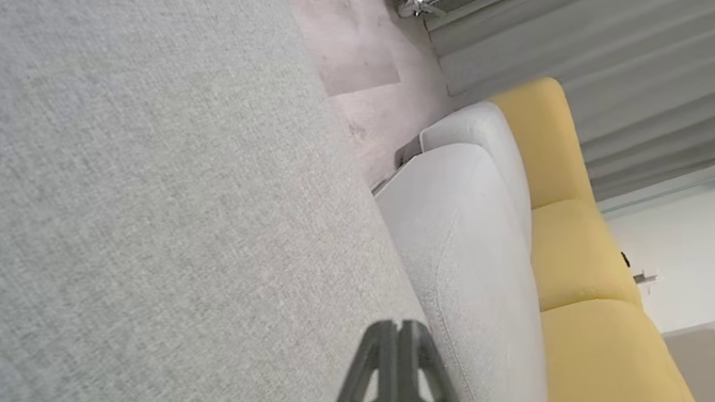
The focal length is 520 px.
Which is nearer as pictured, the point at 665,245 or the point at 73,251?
the point at 73,251

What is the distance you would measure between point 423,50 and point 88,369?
121.36 inches

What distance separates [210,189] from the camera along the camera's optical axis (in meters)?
0.203

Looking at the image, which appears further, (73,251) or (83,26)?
(83,26)

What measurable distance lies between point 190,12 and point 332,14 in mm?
1568

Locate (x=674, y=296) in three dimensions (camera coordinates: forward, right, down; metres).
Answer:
(1.968, 1.274, 0.374)

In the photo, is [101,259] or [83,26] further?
[83,26]

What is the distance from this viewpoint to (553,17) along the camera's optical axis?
10.898 feet

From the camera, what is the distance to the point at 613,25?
3.246 metres

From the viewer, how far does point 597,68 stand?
332.4 centimetres

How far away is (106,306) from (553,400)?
4.107 feet

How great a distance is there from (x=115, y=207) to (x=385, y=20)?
7.816 feet

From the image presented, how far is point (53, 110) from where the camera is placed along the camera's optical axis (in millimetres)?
156

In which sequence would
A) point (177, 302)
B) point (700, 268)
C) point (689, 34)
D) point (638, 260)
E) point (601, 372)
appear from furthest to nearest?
point (689, 34) → point (638, 260) → point (700, 268) → point (601, 372) → point (177, 302)

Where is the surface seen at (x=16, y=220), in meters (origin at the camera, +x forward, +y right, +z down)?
(0.132, -0.083, 0.005)

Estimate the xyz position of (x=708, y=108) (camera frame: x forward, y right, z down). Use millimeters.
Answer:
(3215, 2181, -587)

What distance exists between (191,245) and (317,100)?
0.643 feet

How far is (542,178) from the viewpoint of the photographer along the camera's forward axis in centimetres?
271.7

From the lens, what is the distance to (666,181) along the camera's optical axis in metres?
3.370

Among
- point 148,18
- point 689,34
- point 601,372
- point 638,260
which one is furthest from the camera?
point 689,34

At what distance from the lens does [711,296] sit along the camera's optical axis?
186.1 centimetres

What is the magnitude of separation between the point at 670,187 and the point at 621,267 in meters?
1.760

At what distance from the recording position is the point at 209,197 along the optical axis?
0.659 ft
